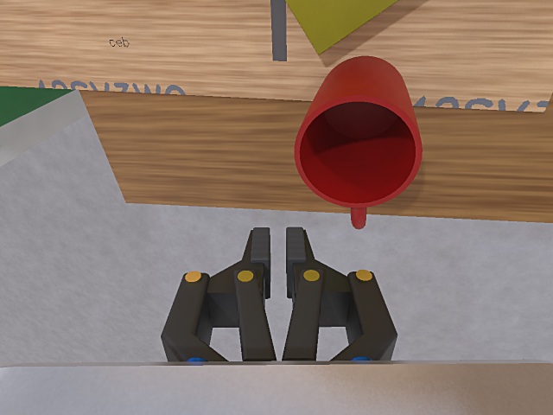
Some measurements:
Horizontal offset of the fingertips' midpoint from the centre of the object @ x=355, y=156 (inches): 1.0 in
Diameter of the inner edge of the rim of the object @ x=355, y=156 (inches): 2.5 in
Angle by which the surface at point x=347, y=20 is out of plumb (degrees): 90 deg
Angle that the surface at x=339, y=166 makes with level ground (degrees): 88 deg
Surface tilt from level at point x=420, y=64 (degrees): 0 deg
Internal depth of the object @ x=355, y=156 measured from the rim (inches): 3.4 in
